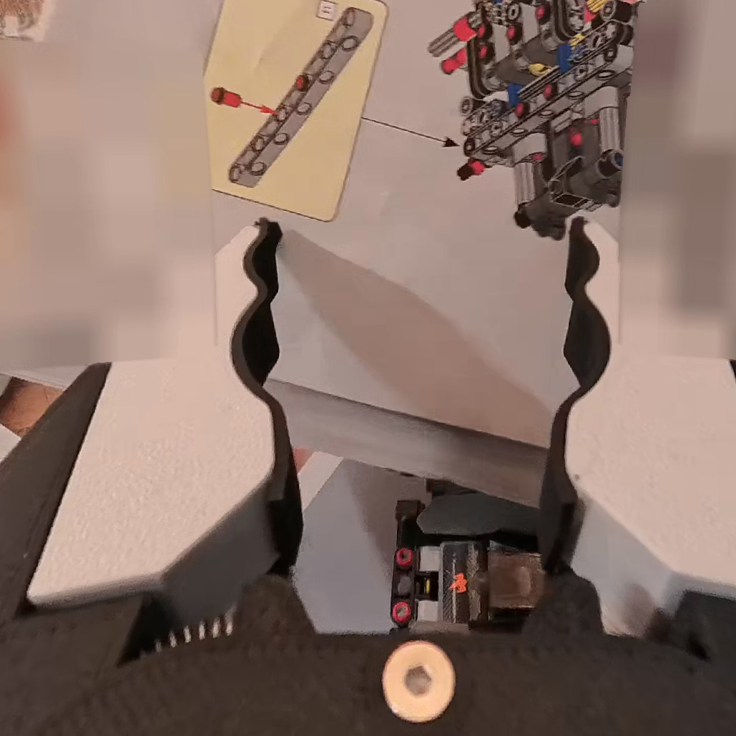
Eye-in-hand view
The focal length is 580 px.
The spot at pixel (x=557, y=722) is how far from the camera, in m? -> 0.051 m
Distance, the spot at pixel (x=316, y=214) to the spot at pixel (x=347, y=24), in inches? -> 1.9 in
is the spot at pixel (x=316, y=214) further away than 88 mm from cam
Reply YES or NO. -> YES
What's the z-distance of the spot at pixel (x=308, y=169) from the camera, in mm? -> 145 mm
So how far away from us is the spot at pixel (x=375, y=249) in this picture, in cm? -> 14.7 cm
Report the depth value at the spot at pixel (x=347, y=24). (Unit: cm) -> 13.6 cm
